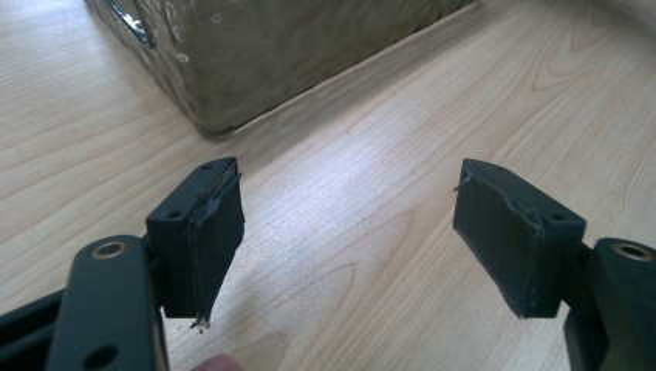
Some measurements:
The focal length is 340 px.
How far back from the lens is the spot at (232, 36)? Roughly 13.0 centimetres.
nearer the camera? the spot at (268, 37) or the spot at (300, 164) The spot at (268, 37).
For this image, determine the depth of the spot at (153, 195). Roughly 14.5 centimetres.
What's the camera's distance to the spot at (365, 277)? Roughly 13.9 centimetres.
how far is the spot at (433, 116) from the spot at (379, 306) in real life Roughly 11.6 centimetres.
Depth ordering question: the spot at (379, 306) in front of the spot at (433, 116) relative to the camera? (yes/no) Yes.
